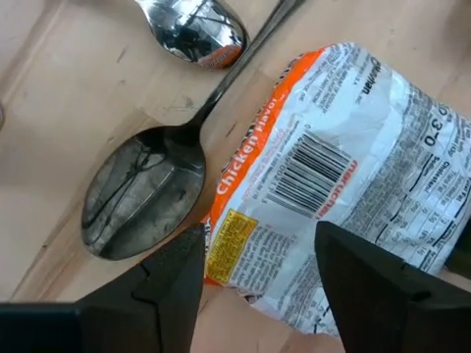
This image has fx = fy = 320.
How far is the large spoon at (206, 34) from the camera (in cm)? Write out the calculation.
Real size ≈ 4.4 cm
Opposite edges: (153, 34), (246, 34)
Size in pixels = 246 − 153 = 93 px
Depth = focal length × real size / size in pixels = 320 × 4.4 / 93 = 15.1 cm
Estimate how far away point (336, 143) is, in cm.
12.2
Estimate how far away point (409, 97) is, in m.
0.13
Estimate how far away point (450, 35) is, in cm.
16.4
